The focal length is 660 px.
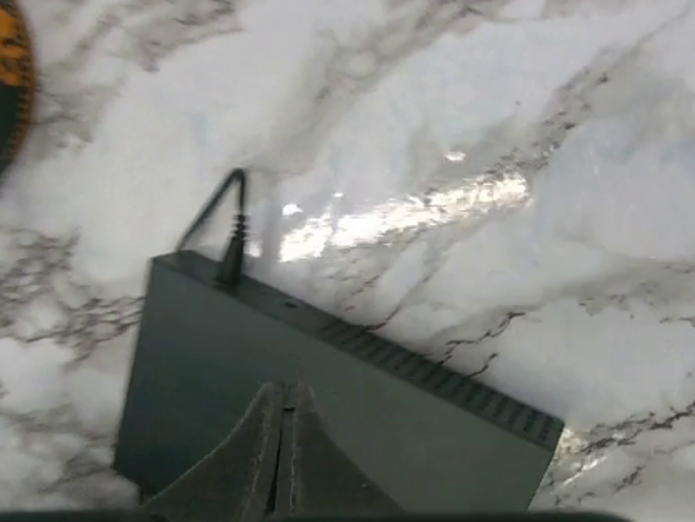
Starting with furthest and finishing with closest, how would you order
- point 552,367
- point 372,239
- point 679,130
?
point 372,239 → point 552,367 → point 679,130

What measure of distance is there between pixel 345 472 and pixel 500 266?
0.14 meters

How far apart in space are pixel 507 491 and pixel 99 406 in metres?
0.20

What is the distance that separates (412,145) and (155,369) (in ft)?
0.42

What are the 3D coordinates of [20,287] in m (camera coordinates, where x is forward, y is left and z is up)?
(0.314, 0.162, -0.013)

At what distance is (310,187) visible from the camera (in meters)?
0.24

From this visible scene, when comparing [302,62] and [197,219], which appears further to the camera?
[197,219]

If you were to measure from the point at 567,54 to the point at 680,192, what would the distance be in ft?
0.17

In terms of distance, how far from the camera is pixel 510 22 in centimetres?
20.8

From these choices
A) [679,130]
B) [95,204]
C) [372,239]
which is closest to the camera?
[679,130]

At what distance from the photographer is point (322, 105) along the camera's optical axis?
0.24m

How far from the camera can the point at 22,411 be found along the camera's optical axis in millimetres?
328

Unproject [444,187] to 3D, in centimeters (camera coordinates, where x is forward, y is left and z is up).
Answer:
(22.2, -3.2, 2.4)

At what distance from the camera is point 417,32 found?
22.0 centimetres

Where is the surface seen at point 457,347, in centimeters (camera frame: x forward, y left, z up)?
(22.7, -3.8, -3.0)

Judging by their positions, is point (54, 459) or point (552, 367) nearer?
point (552, 367)

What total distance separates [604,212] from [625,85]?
3.7 centimetres

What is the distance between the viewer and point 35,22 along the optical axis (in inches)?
11.31

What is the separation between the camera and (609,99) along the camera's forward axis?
0.20 m

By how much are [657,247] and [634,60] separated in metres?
0.05

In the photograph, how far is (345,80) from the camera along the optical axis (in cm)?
23.2

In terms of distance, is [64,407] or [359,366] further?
[64,407]

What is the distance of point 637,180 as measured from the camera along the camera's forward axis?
19.8 cm
